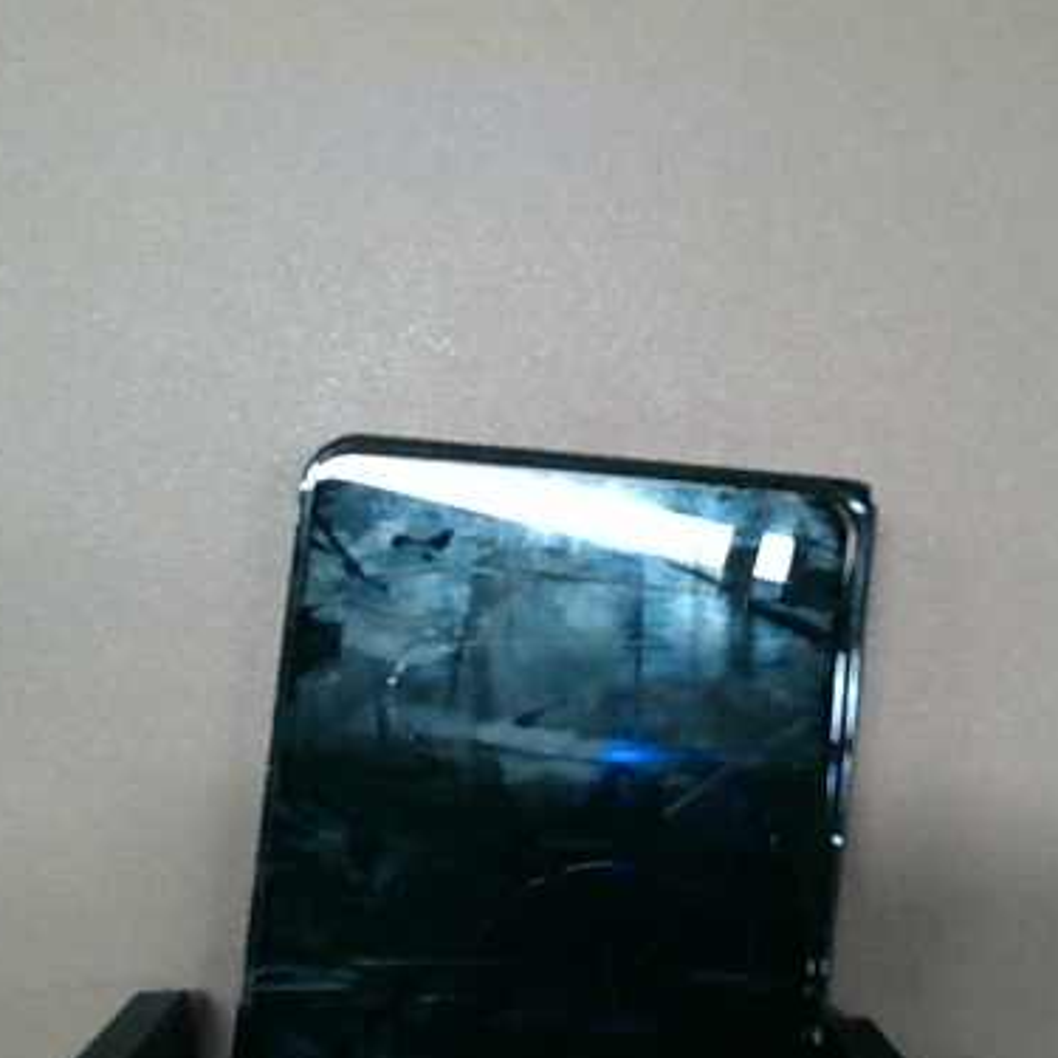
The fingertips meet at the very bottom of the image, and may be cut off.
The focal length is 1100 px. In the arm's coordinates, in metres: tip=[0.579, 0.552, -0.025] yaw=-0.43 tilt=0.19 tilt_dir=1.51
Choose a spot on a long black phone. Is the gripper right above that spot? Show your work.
Long black phone: at (548, 884)
Going straight down, the gripper lands at: (525, 1028)
Gap right in the picture ≈ 0.007 m
Gap up in the picture ≈ 0.026 m
Picture right, in the arm's axes = (cos(yaw), sin(yaw)) = (cos(-0.43), sin(-0.43)) = (0.909, -0.417)
Picture up, in the arm's axes = (-sin(yaw), cos(yaw)) = (0.417, 0.909)
Move = gap right × picture right + gap up × picture up = 0.007 × (0.909, -0.417) + 0.026 × (0.417, 0.909) = (0.017, 0.021) m
Target = tip + move = (0.579, 0.552) + (0.017, 0.021) = (0.596, 0.573) m
Distance to move = √(0.017² + 0.021²) = 0.027 m
Lined up (within 0.02 m)? 0.027 ≥ 0.02, so no
